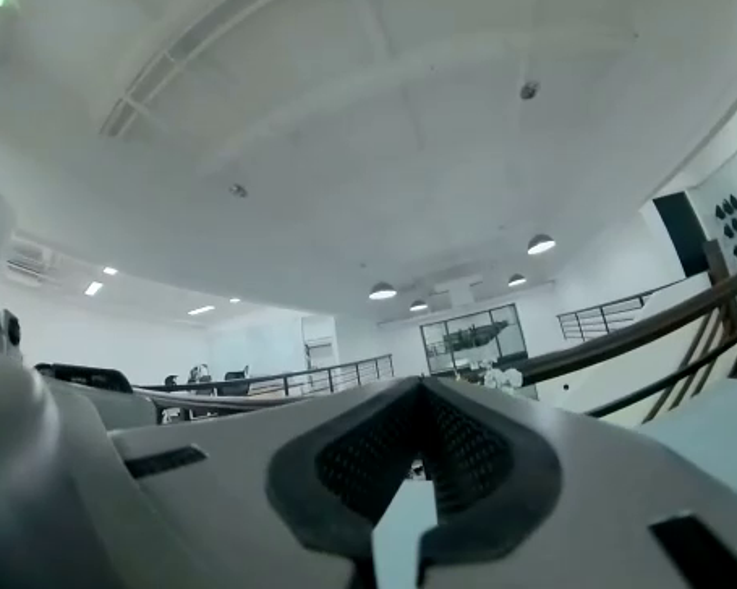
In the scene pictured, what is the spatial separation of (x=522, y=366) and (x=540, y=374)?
0.060m

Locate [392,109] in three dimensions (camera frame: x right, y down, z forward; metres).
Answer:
(0.171, -1.924, 2.134)

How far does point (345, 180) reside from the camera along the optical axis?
3.149m

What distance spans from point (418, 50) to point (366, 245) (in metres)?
3.480

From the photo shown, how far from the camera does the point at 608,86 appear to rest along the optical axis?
52.00 inches

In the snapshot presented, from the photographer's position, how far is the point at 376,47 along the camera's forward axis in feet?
4.952

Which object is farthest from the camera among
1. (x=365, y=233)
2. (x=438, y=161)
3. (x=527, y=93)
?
(x=365, y=233)

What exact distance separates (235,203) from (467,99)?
128.23 inches

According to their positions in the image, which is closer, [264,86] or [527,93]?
[527,93]

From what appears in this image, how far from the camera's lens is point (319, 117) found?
220.8cm

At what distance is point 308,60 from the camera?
1615mm

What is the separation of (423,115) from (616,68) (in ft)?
7.783

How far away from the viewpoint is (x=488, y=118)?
2.155 metres

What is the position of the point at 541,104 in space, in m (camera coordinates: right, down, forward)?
(1.890, -2.180, 1.828)

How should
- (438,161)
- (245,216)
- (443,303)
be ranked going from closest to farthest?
(438,161) → (245,216) → (443,303)

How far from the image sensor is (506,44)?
51.30 inches

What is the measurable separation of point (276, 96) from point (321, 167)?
106.0 cm

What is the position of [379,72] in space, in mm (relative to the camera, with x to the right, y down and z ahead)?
(-2, -2029, 1740)

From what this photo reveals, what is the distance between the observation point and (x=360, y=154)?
274.3 centimetres

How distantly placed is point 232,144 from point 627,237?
19.324 ft

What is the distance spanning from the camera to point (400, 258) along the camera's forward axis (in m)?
5.363

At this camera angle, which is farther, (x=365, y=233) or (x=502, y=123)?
(x=365, y=233)
